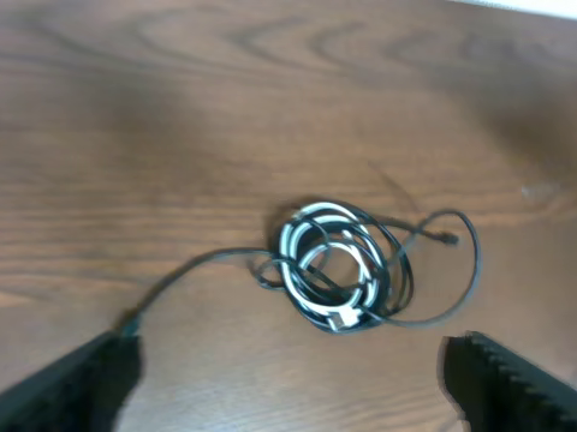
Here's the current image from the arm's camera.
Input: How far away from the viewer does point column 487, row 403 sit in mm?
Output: about 81 millimeters
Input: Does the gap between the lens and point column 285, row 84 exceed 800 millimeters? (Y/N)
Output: N
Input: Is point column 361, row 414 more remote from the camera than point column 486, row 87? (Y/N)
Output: N
